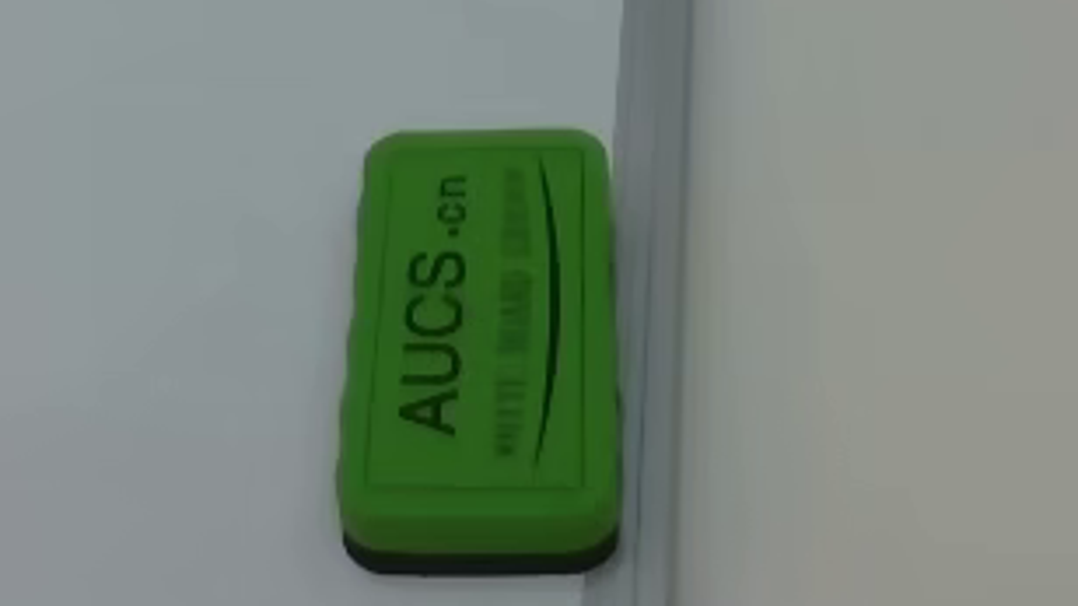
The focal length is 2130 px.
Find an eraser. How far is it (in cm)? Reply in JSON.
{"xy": [488, 352], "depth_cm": 46.6}
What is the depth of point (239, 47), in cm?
56.7
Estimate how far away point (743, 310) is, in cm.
50.1
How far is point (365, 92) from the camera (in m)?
0.55
